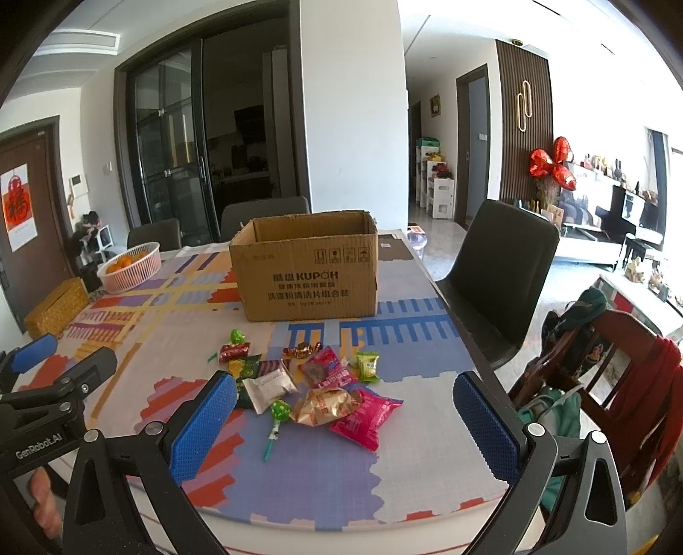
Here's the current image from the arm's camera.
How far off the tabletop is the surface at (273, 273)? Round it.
Approximately 0.10 metres.

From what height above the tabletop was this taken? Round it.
Approximately 0.27 metres.

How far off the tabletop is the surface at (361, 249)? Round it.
Approximately 0.13 metres.

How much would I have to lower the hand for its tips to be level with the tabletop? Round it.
Approximately 0.17 metres.

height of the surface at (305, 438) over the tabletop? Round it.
Approximately 0.00 metres.

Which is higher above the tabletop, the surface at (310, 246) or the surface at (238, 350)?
The surface at (310, 246).

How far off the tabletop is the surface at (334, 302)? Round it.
Approximately 0.04 metres.

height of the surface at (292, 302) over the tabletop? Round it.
Approximately 0.04 metres.

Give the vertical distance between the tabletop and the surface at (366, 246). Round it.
Approximately 0.13 metres.

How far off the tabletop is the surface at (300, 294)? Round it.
Approximately 0.06 metres.

